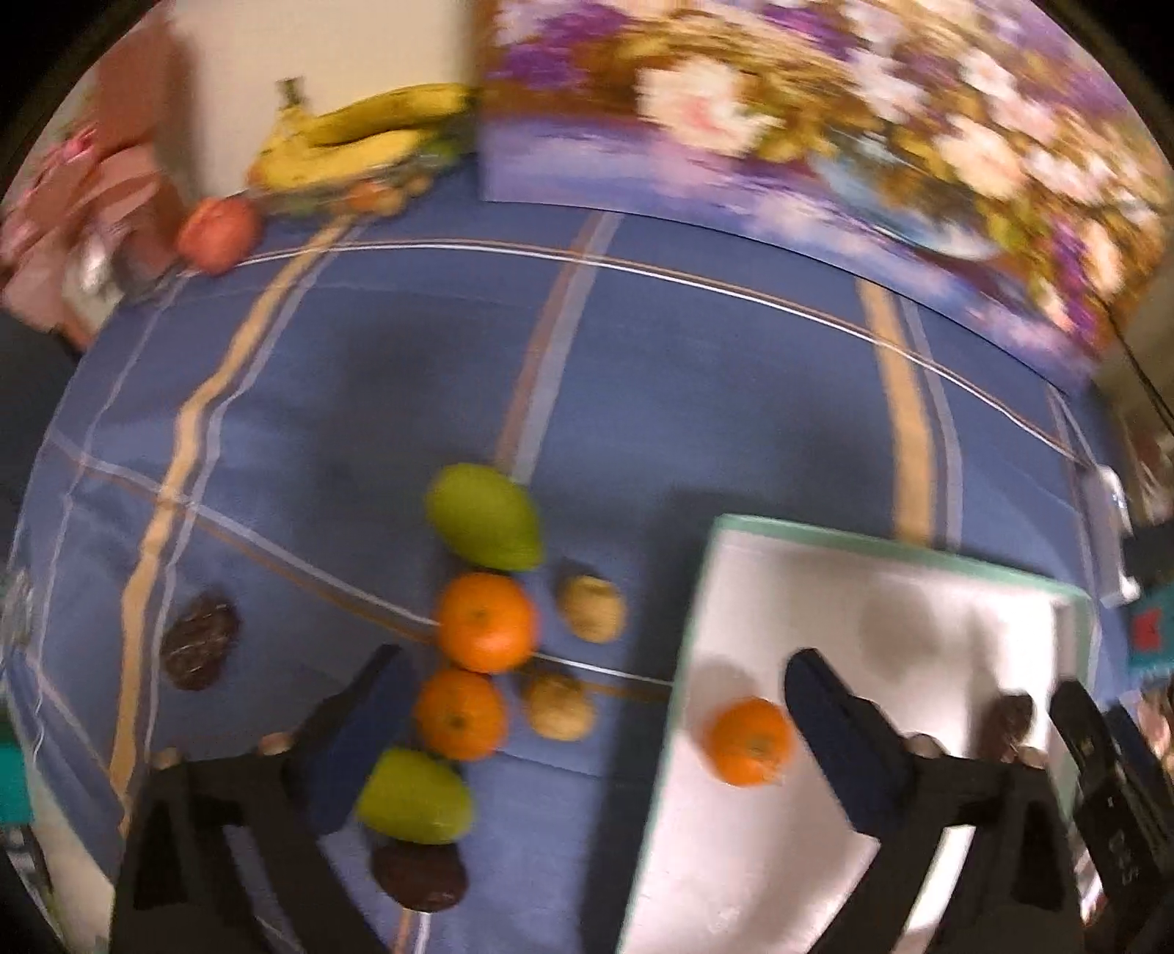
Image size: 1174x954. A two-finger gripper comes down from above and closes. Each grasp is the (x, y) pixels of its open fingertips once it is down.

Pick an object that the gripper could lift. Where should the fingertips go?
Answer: [[506, 672], [613, 738]]

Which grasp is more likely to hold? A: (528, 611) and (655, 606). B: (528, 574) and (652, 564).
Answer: A

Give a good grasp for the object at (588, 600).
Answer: [[536, 604], [647, 618]]

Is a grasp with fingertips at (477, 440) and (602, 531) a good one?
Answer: No

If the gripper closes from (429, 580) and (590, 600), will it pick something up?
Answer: No

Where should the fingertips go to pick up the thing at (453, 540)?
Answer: [[483, 596], [500, 462]]

